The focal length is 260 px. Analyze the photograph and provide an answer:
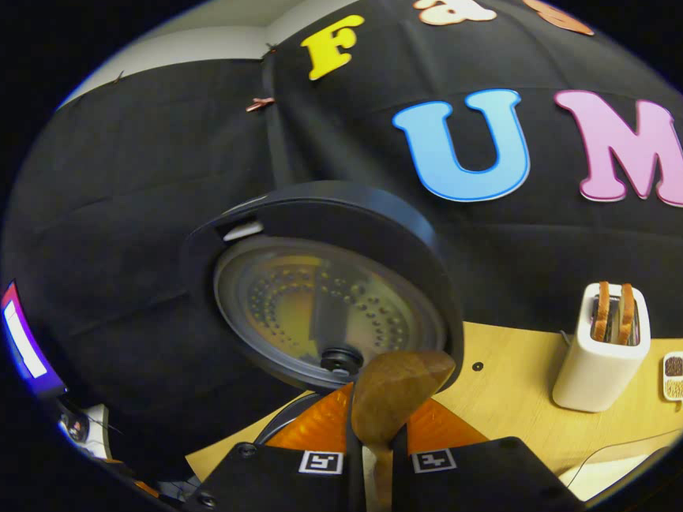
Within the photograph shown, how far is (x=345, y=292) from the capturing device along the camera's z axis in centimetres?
17.7

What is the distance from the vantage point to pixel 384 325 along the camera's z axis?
0.598ft

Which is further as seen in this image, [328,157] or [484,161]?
[328,157]

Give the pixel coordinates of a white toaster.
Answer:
(605, 353)

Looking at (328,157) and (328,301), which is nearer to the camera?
(328,301)

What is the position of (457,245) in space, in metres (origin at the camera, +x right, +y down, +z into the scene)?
(0.291, -0.033, 0.590)

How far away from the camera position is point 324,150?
747 millimetres

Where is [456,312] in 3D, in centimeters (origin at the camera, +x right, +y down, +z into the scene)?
(6.6, 3.7, 13.2)

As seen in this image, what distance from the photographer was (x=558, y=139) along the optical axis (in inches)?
13.32

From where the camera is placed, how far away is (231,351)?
0.765 meters

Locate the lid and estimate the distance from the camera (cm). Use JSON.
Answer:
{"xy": [332, 312], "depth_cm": 19.6}

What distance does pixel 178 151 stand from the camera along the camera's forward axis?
0.678m

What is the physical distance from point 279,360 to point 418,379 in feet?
0.720

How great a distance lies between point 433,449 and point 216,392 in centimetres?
92.8

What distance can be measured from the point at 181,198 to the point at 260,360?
2.379 feet

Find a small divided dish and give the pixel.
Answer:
(682, 374)

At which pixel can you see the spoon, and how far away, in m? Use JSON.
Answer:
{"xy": [395, 391], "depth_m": 0.078}

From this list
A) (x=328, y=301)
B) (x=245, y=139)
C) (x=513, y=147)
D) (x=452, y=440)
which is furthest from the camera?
(x=245, y=139)

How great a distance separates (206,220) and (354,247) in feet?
2.556

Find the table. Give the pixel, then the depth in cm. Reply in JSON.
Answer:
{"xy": [514, 399], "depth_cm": 30.2}

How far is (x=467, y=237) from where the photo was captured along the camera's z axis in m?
0.568

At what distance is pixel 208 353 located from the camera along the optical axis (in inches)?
28.10
